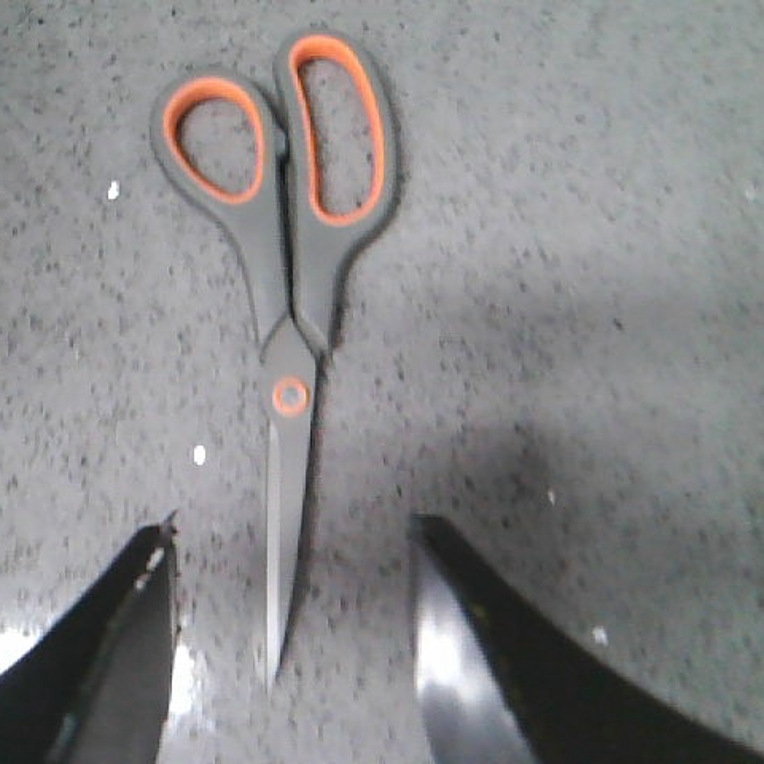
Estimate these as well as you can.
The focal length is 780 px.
sideways move to the scissors near column 296, row 247: 0.3 cm right
the scissors near column 296, row 247 offset from the jaw tips along pointing direction: 13.9 cm
Up/down (gripper camera) from the gripper's centerline to the scissors near column 296, row 247: up
